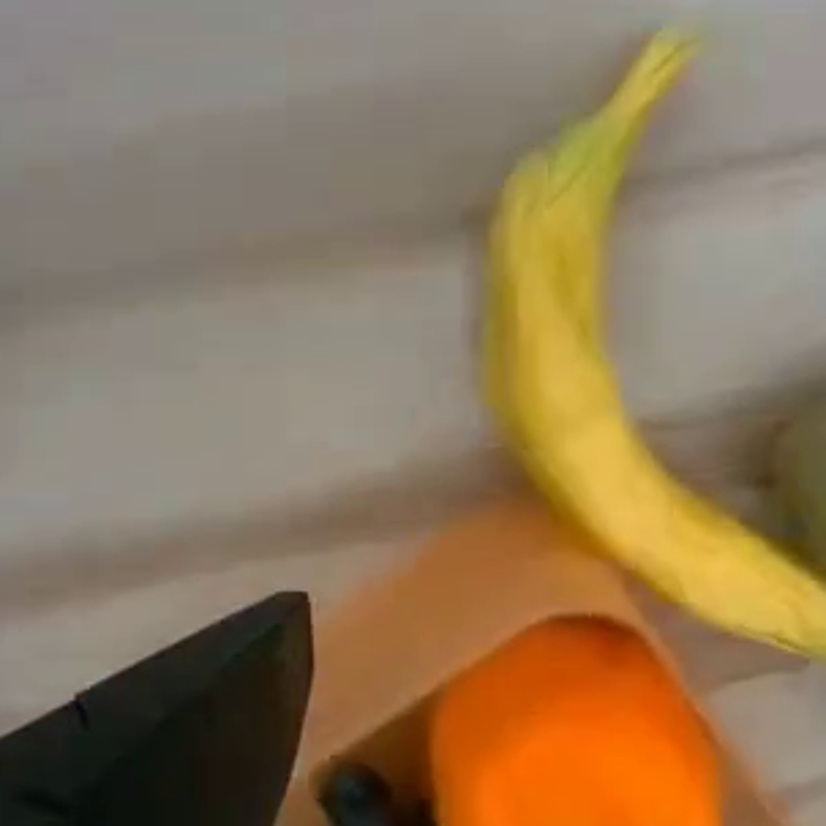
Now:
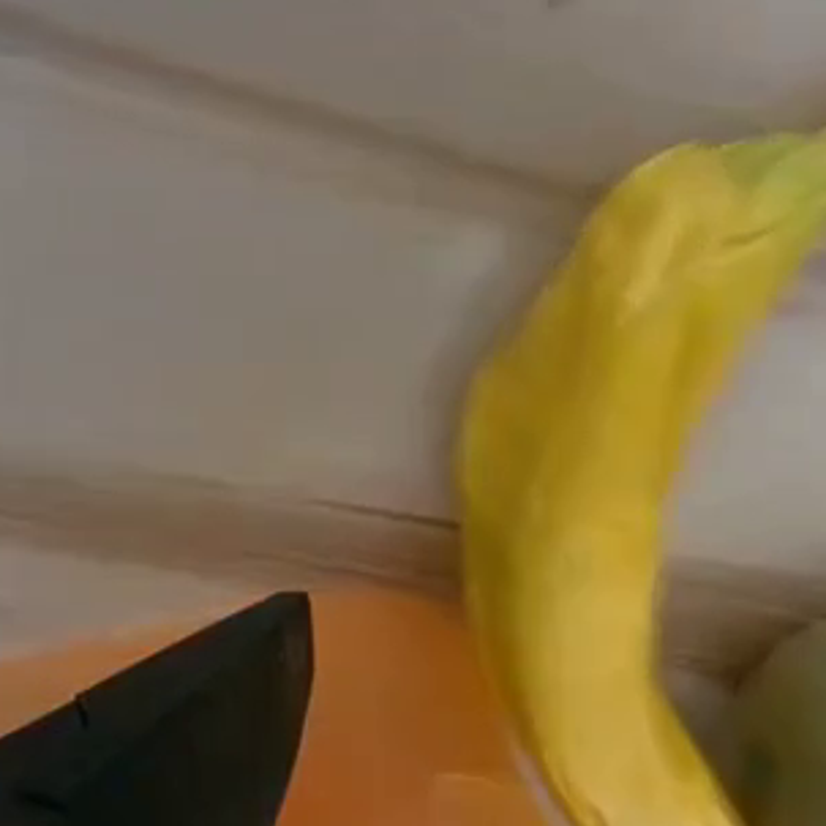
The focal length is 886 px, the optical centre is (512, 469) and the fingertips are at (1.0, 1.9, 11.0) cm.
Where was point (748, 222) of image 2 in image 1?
[554, 185]
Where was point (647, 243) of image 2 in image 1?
[509, 226]
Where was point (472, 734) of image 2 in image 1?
[584, 580]
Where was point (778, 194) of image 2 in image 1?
[569, 160]
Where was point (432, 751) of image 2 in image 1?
[562, 600]
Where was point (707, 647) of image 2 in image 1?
[735, 461]
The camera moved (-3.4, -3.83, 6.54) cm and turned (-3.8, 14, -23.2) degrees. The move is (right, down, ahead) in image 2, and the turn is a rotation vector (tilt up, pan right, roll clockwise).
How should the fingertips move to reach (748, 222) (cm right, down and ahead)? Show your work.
Match in image 1: (554, 185)
Lens distortion: small
Corrected for the turn = (554, 185) rotated by (3.8, -14, 23.2) degrees = (464, 116)
Shift in x = 464 - 748 = -284 px
Pixels from centre = 464 - 512 = -48 px
Depth = (focal length · move right - pixels from centre · move ahead) / shift = (886 · (-3.4) - (-48) · 6.54) / (-284) = (-3012.4 - (-313.92)) / (-284) = -2698.48 / (-284) = 9.5 cm
Right of the camera = (x - centre x) · depth / focal length = (748 - 512) · 9.5 / 886 = 2.5 cm
Down from the camera = (y - centre y) · depth / focal length = (222 - 469) · 9.5 / 886 = -2.6 cm
From the fingertips = (right, down, depth) - fingertips = (2.5, -2.6, 9.5) - (1.0, 1.9, 11.0) = (1.5, -4.5, -1.5) cm
Between the fingers? no
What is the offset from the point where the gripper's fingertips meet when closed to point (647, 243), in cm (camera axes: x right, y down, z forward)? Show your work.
Match in image 1: (509, 226)
Lens distortion: small
Corrected for the turn = (509, 226) rotated by (3.8, -14, 23.2) degrees = (405, 133)
Shift in x = 405 - 647 = -242 px
Pixels from centre = 405 - 512 = -107 px
Depth = (focal length · move right - pixels from centre · move ahead) / shift = (886 · (-3.4) - (-107) · 6.54) / (-242) = (-3012.4 - (-699.78)) / (-242) = -2312.62 / (-242) = 9.6 cm
Right of the camera = (x - centre x) · depth / focal length = (647 - 512) · 9.6 / 886 = 1.5 cm
Down from the camera = (y - centre y) · depth / focal length = (243 - 469) · 9.6 / 886 = -2.4 cm
From the fingertips = (right, down, depth) - fingertips = (1.5, -2.4, 9.6) - (1.0, 1.9, 11.0) = (0.5, -4.3, -1.4) cm
Between the fingers? no
